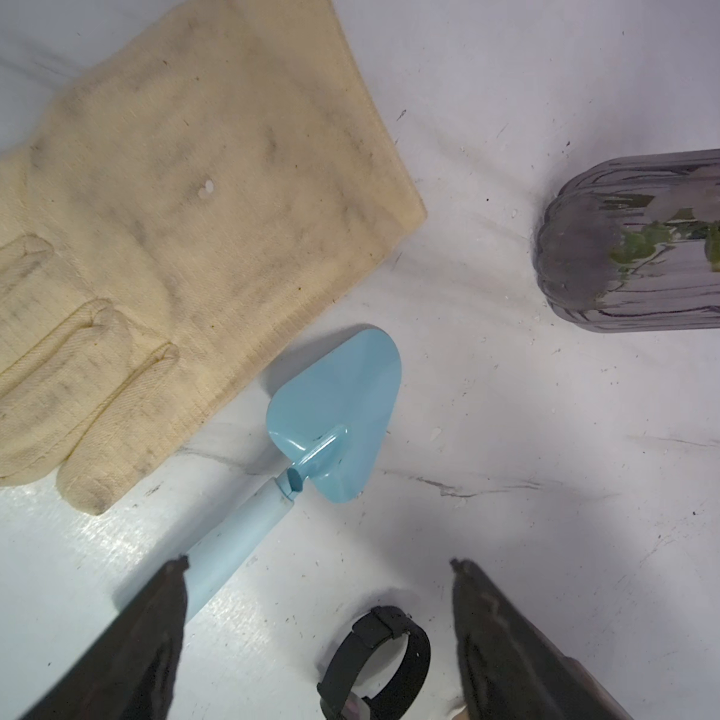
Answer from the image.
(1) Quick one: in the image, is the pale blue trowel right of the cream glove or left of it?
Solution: Right.
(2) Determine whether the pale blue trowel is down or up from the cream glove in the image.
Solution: Down.
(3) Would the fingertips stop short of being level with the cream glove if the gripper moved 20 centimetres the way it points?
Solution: No.
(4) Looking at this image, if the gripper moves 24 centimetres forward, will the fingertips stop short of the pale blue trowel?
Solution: No.
